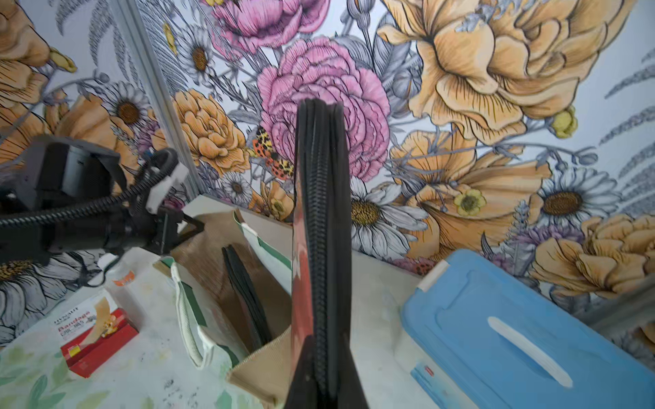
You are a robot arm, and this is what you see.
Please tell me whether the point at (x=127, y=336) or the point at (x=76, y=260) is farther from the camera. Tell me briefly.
Farther: the point at (x=76, y=260)
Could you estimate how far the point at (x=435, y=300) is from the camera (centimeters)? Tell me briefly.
Estimated at 40.9 cm.
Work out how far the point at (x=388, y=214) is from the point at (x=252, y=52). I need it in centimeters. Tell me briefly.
Estimated: 48.5 cm.
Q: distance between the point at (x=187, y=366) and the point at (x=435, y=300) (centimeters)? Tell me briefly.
50.4 cm or so.
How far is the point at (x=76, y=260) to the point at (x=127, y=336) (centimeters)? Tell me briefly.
Just about 27.5 cm.
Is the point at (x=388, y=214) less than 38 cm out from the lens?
No
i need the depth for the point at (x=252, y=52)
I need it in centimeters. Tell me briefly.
It's 50.9 cm away.
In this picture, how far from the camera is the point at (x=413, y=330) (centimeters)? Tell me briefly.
About 36.9 cm from the camera.
